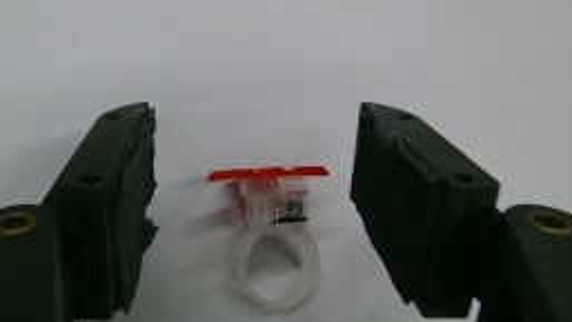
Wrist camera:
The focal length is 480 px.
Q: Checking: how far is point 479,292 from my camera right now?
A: It's about 0.081 meters away.
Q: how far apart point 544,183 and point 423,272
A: That's roughly 0.099 meters.
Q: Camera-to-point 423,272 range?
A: Estimated at 0.083 meters.
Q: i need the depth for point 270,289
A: 0.117 meters, roughly.
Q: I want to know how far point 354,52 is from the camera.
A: About 0.160 meters.
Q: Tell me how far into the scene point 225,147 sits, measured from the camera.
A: Point 225,147 sits about 0.129 meters away.
